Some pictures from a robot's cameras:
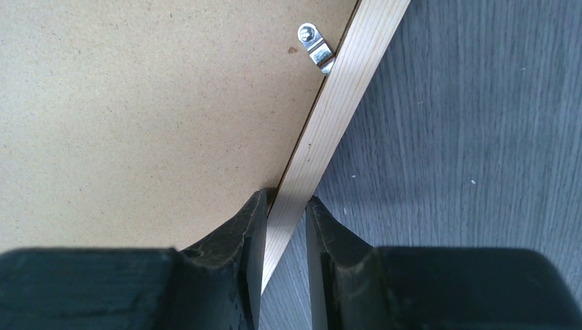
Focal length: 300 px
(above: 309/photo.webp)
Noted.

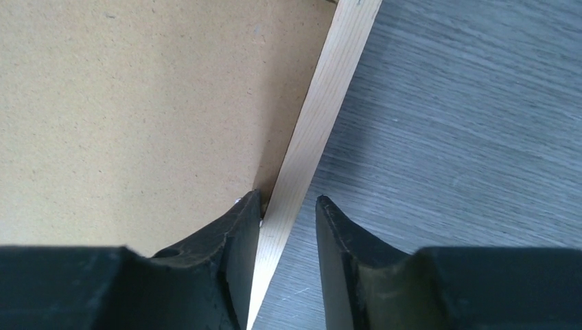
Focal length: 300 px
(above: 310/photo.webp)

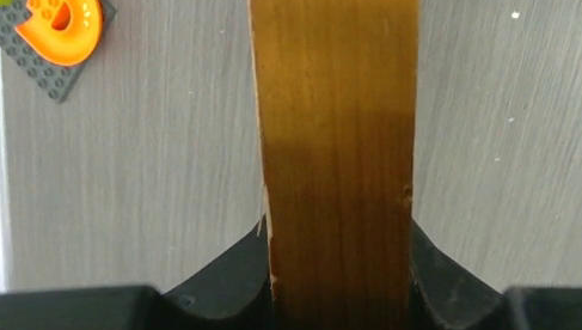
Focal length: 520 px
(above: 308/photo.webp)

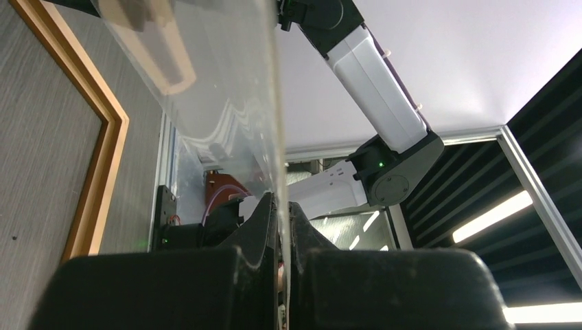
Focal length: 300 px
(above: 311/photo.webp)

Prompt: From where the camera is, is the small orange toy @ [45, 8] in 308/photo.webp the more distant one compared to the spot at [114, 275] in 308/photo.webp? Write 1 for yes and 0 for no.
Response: 0

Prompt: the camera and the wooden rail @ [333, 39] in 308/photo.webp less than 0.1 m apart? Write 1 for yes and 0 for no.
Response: 1

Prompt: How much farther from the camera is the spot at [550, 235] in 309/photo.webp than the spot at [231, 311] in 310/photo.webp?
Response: 0.069 m

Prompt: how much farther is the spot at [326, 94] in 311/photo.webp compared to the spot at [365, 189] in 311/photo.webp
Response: roughly 0.248 m

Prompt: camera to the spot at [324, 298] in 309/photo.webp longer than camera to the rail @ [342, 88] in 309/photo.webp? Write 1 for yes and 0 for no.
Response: 0

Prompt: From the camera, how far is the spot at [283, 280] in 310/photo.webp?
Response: roughly 0.184 m

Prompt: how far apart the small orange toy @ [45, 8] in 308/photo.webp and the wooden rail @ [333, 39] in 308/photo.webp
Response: roughly 0.521 m

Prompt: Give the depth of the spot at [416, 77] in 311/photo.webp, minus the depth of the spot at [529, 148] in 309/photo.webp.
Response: 0.540 m

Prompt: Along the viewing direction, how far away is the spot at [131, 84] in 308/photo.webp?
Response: roughly 0.535 m

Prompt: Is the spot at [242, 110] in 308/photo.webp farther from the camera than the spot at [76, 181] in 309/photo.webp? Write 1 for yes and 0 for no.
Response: 1

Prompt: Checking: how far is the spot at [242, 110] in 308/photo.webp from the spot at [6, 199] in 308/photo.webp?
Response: roughly 0.350 m

